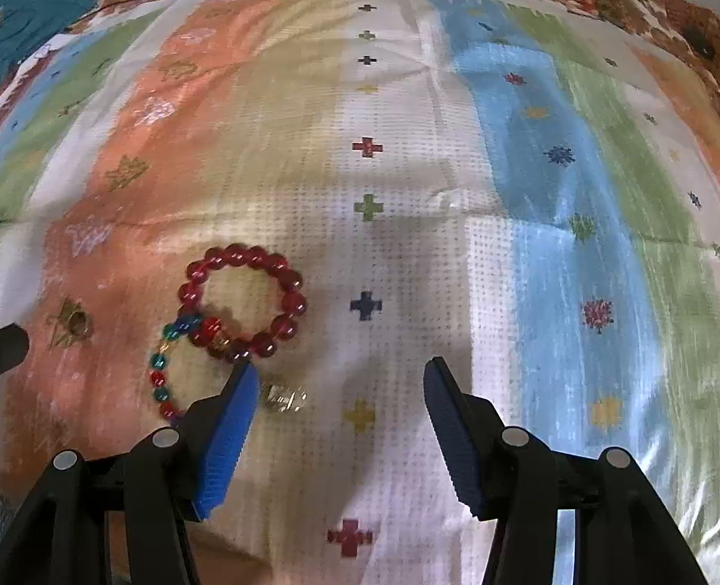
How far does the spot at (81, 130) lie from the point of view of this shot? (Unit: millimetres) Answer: Roughly 250 mm
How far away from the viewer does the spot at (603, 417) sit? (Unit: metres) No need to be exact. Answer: Roughly 0.16 m
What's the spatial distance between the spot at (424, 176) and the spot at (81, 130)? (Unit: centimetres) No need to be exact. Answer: Roughly 32 cm
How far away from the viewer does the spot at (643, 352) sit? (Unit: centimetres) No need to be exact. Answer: Roughly 18 cm
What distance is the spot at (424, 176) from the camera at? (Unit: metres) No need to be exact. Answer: Roughly 0.22 m
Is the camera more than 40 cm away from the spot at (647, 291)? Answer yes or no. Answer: No
